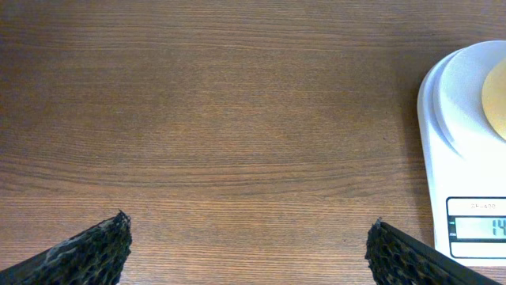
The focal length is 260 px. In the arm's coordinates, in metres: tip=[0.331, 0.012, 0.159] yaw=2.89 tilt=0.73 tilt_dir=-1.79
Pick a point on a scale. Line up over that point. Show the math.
Scale: at (462, 142)
Where the gripper would land: (257, 221)
Offset right in the image ≈ 0.193 m
Offset up in the image ≈ 0.072 m
Image right, in the arm's axes = (cos(yaw), sin(yaw)) = (cos(2.89), sin(2.89)) = (-0.969, 0.249)
Image up, in the arm's axes = (-sin(yaw), cos(yaw)) = (-0.249, -0.969)
Move = offset right × image right + offset up × image up = 0.193 × (-0.969, 0.249) + 0.072 × (-0.249, -0.969) = (-0.205, -0.022) m
Target = tip + move = (0.331, 0.012) + (-0.205, -0.022) = (0.126, -0.010) m
Length of the move = √((-0.205)² + (-0.022)²) = 0.206 m
Lined up to begin with (within 0.02 m)? 0.206 ≥ 0.02, so no
